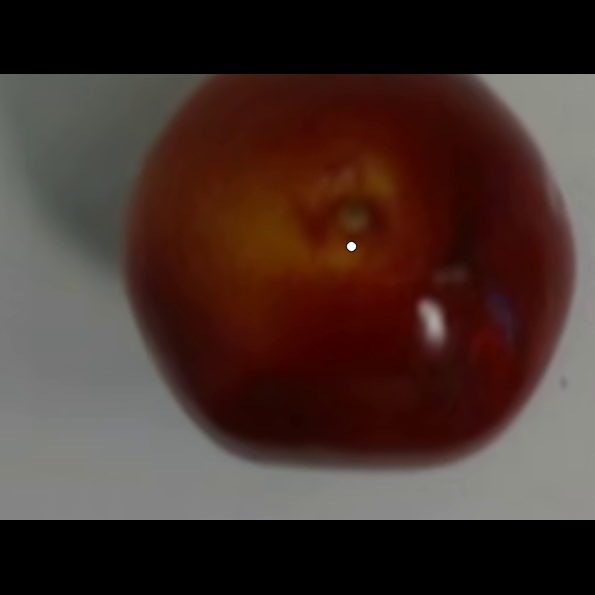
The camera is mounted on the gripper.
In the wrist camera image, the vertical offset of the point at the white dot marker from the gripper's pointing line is 0.6 centimeters up.
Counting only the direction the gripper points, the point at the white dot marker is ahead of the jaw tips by 2.7 centimeters.
